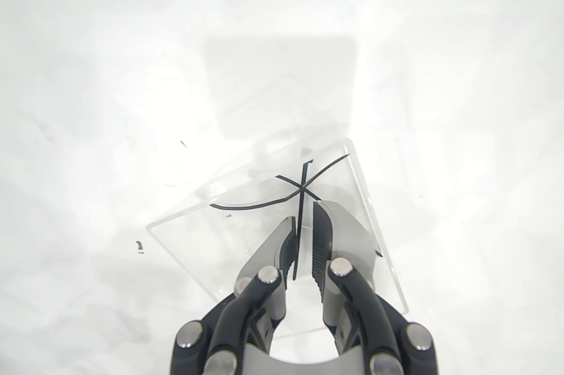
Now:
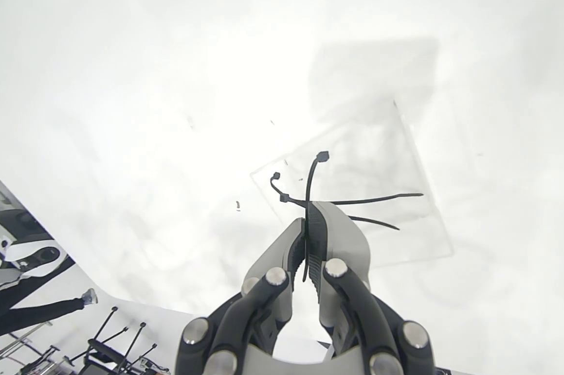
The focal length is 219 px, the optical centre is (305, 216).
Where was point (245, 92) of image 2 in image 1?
[143, 101]
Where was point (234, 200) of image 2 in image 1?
[134, 240]
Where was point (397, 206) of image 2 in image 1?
hidden
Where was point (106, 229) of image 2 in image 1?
out of view
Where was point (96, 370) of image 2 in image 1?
out of view
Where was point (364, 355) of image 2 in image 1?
on the gripper
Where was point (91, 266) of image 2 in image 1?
out of view
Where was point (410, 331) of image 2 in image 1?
on the gripper
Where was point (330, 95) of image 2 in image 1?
[262, 121]
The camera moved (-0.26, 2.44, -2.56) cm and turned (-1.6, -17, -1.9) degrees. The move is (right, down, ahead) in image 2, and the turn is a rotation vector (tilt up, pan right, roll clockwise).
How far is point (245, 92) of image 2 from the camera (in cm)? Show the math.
Match in image 1: (143, 101)
Lens distortion: small
Corrected for the turn = (143, 101) rotated by (1.6, 17, 1.9) degrees = (229, 107)
Parallax in x = 229 - 245 = -16 px
Pixels from centre = 229 - 305 = -76 px
Depth = (focal length * move right - pixels from centre * move ahead) / parallax = (219 * (-0.26) - (-76) * (-2.56)) / (-16) = (-56.94 - 194.56) / (-16) = -251.5 / (-16) = 15.7 cm
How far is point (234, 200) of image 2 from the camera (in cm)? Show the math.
Match in image 1: (134, 240)
Lens distortion: small
Corrected for the turn = (134, 240) rotated by (1.6, 17, 1.9) degrees = (221, 227)
Parallax in y = 227 - 200 = 27 px
Pixels from centre = 227 - 216 = 11 px
Depth = (focal length * move down - pixels from centre * move ahead) / parallax = (219 * 2.44 - 11 * (-2.56)) / 27 = (534.36 - (-28.16)) / 27 = 562.52 / 27 = 20.8 cm
